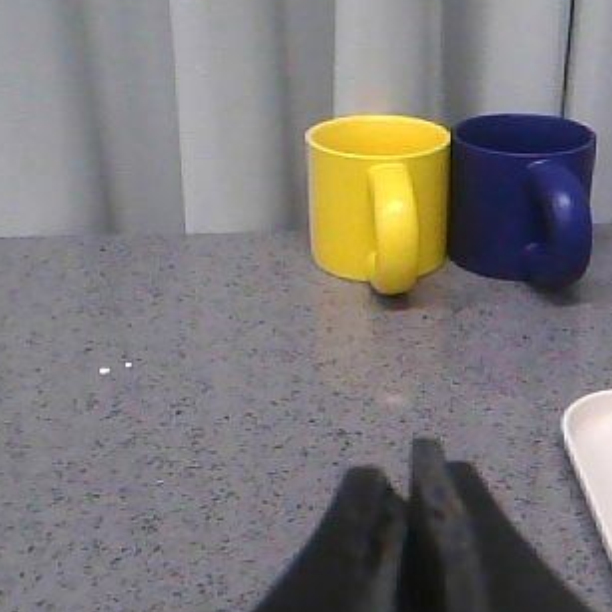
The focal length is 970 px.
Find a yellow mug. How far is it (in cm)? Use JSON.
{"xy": [377, 166], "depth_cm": 56.4}
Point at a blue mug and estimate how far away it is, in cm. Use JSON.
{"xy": [519, 220], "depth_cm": 58.3}
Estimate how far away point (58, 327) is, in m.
0.547
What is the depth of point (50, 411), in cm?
46.9
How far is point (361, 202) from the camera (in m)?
0.574
